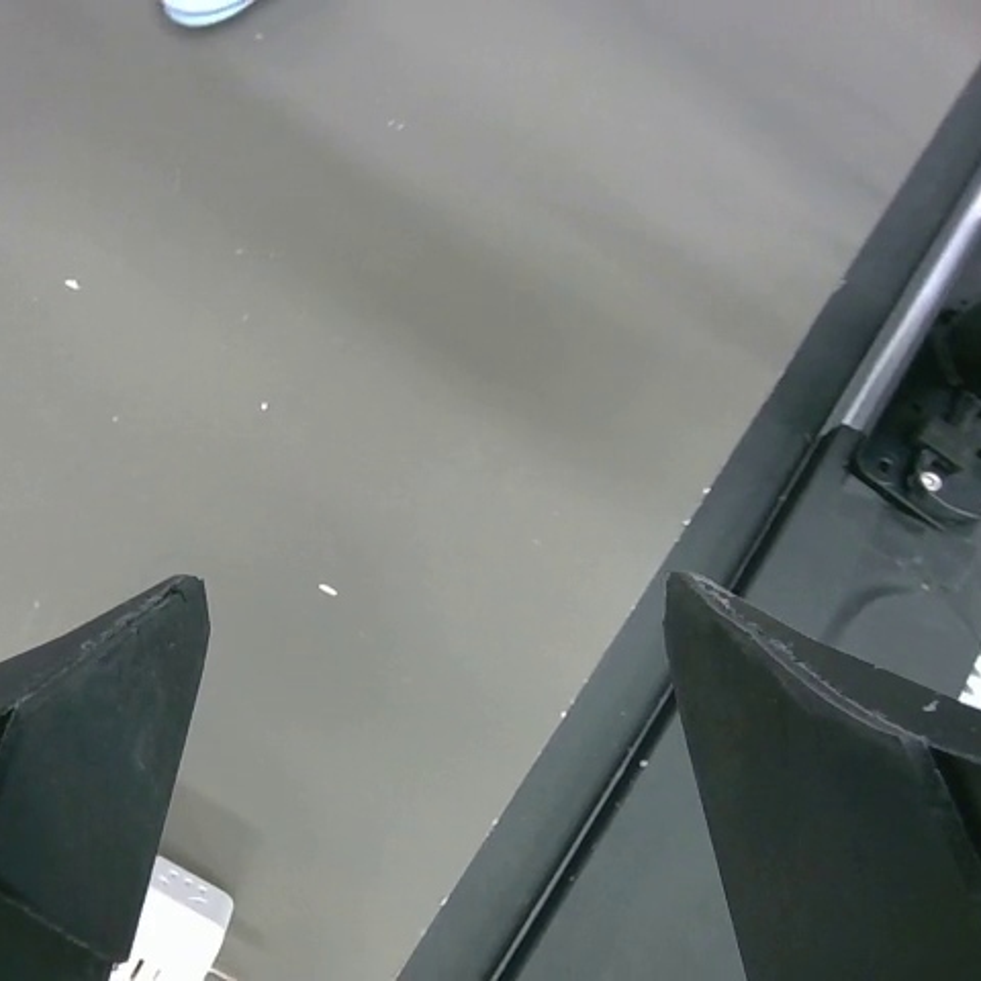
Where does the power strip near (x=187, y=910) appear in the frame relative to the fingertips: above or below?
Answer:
below
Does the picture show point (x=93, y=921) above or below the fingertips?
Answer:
below
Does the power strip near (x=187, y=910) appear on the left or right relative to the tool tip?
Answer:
left
